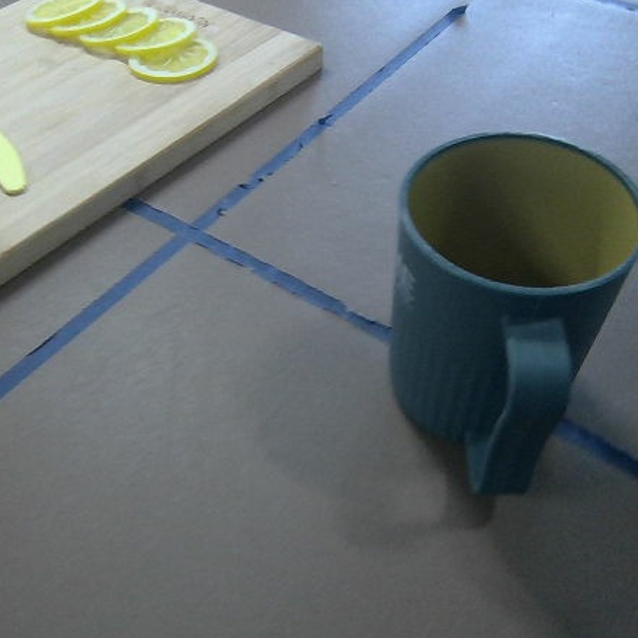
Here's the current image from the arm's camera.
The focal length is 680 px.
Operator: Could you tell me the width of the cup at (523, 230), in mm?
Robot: It's about 75 mm across.
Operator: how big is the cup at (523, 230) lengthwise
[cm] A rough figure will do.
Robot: It measures roughly 12 cm.
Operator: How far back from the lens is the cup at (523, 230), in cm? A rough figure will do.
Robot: Looks like 28 cm.
